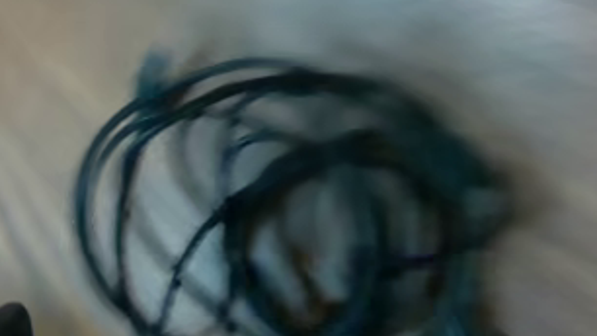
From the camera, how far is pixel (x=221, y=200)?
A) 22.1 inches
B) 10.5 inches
B
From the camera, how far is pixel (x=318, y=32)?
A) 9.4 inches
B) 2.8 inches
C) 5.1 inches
A
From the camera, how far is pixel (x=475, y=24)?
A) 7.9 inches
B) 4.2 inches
A
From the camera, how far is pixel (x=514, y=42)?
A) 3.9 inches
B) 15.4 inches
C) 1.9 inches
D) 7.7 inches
D
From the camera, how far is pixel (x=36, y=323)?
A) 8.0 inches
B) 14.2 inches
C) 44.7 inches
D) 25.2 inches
B
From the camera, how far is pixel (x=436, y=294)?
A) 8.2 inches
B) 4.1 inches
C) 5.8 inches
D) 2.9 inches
A
